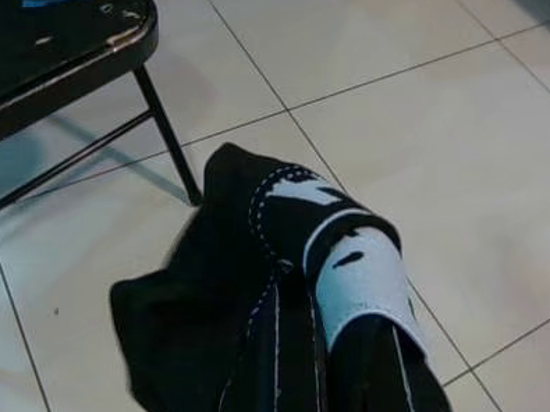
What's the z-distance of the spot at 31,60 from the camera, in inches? 22.4in
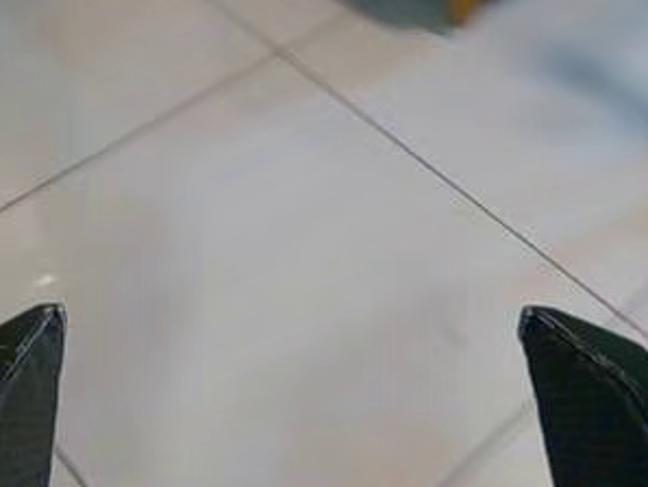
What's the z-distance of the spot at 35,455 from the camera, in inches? 3.8in
